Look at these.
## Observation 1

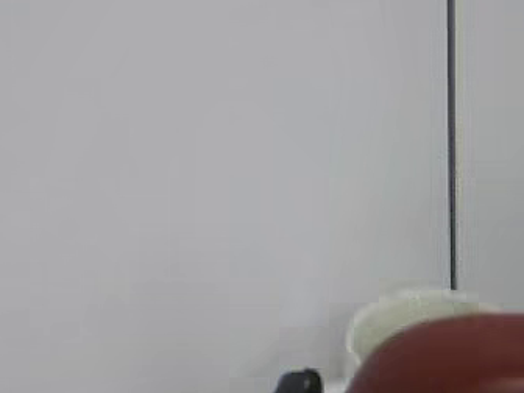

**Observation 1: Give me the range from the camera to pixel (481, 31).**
37.4 centimetres

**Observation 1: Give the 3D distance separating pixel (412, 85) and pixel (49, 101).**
17.9 centimetres

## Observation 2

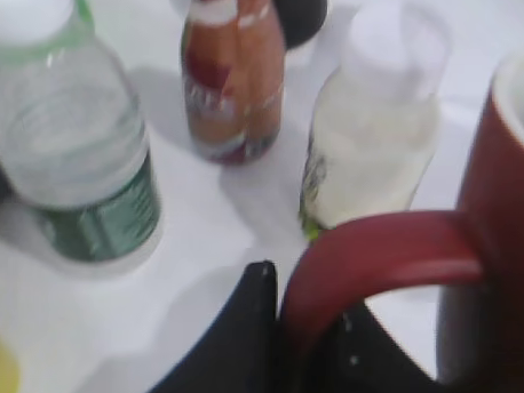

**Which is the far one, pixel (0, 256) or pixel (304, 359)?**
pixel (0, 256)

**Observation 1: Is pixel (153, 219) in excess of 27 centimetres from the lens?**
yes

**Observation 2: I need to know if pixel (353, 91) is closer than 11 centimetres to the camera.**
no

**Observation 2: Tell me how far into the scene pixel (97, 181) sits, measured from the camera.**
22.7 centimetres

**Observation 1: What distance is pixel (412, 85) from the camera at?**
38.4 centimetres

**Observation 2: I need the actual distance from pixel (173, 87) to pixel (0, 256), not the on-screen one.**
14.8 centimetres

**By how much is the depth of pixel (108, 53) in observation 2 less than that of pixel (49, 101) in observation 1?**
17.7 centimetres

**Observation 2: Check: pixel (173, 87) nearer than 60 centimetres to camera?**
yes

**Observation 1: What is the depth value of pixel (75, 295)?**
42.8 centimetres

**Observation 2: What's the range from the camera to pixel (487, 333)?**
9.4 centimetres

